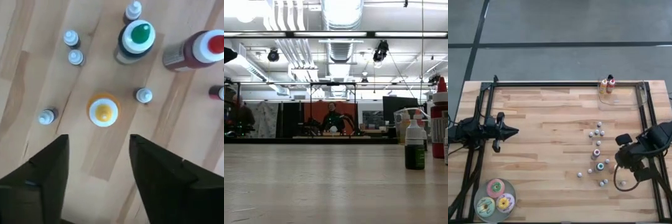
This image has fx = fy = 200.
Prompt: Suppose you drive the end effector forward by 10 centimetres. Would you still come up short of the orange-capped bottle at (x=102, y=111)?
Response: Nope

